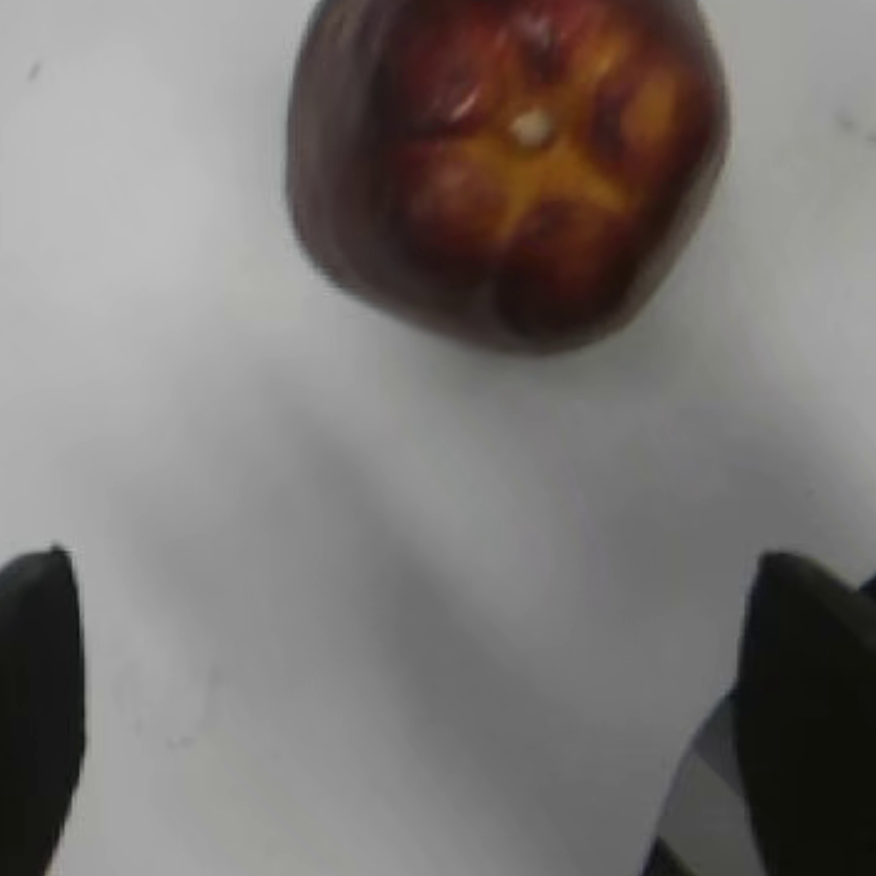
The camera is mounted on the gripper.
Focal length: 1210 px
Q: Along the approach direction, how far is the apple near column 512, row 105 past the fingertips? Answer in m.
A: 0.058 m
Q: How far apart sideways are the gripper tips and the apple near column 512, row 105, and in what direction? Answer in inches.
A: 0.5 in right
